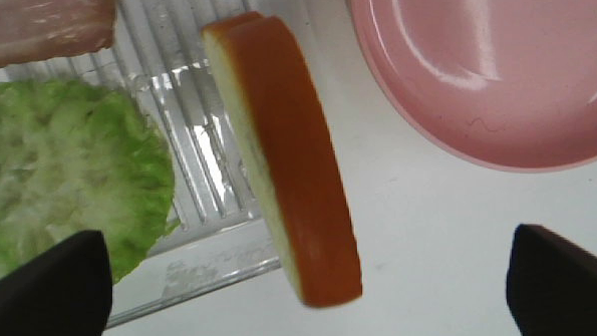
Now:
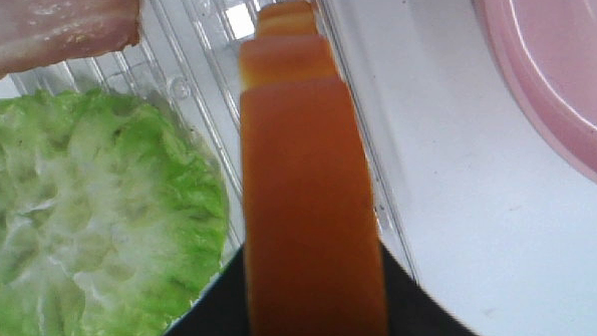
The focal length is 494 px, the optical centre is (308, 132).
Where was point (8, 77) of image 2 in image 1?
[3, 70]
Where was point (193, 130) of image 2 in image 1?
[148, 115]
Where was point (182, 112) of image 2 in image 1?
[140, 101]
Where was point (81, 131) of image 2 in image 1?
[61, 112]
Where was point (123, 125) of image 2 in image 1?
[94, 108]
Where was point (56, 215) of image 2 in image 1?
[36, 176]
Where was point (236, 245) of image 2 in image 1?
[179, 214]
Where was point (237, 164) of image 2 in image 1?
[183, 146]
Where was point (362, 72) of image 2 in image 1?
hidden
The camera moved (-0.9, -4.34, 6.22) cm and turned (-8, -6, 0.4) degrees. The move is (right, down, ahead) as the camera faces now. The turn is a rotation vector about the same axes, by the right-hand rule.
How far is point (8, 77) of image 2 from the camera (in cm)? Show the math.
In image 1: (3, 70)
Lens distortion: small
Corrected for the turn = (3, 70) rotated by (8, 6, -0.4) degrees = (63, 6)
Parallax in y = 6 − 77 = -71 px
Pixels from centre = 6 − 132 = -126 px
Depth = (focal length × move down − pixels from centre × move ahead) / parallax = (494 × (-4.34) − (-126) × 6.22) / (-71) = (-2143.96 − (-783.72)) / (-71) = -1360.24 / (-71) = 19.2 cm
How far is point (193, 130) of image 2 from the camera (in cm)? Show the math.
In image 1: (148, 115)
Lens distortion: small
Corrected for the turn = (148, 115) rotated by (8, 6, -0.4) degrees = (201, 47)
Parallax in y = 47 − 130 = -83 px
Pixels from centre = 47 − 132 = -85 px
Depth = (focal length × move down − pixels from centre × move ahead) / parallax = (494 × (-4.34) − (-85) × 6.22) / (-83) = (-2143.96 − (-528.7)) / (-83) = -1615.26 / (-83) = 19.5 cm
